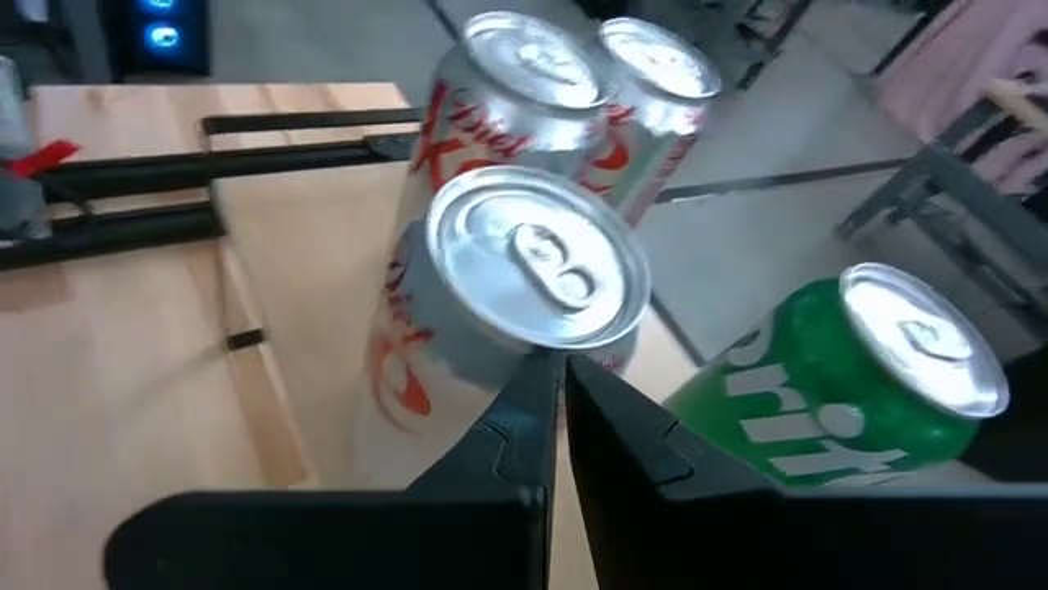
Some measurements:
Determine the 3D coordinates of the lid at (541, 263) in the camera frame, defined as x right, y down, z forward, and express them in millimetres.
(5, -6, 120)
